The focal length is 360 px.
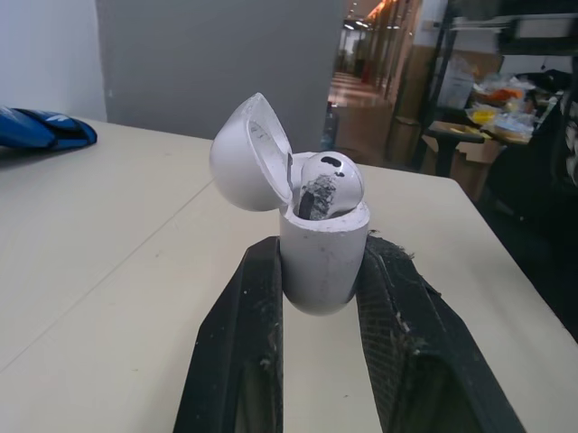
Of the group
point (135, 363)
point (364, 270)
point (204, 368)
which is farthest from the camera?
point (135, 363)

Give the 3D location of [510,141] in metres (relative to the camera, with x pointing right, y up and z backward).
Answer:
(0.711, 0.241, -1.136)

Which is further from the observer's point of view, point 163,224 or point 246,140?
point 163,224

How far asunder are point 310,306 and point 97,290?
242 millimetres

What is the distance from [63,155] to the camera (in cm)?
51.0

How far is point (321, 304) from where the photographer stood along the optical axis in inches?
3.24

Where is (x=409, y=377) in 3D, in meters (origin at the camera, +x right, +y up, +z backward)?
(0.021, -0.028, -0.061)

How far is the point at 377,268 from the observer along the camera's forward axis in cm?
7.4

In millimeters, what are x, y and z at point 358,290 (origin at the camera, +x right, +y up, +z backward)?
(16, -18, -86)

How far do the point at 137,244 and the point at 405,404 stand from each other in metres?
0.312

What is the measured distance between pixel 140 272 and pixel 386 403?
0.878 ft

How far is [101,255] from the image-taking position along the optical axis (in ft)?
1.008

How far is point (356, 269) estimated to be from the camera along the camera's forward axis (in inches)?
3.15

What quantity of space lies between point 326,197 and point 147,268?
0.869ft

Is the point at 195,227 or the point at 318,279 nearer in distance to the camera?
the point at 318,279

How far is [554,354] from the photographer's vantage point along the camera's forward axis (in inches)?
10.42

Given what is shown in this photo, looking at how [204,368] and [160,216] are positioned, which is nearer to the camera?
[204,368]

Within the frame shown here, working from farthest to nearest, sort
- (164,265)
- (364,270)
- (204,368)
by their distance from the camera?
(164,265), (364,270), (204,368)

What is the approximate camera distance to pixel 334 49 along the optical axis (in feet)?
2.319

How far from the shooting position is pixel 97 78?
0.743 meters

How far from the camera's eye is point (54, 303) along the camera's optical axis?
25.1 cm
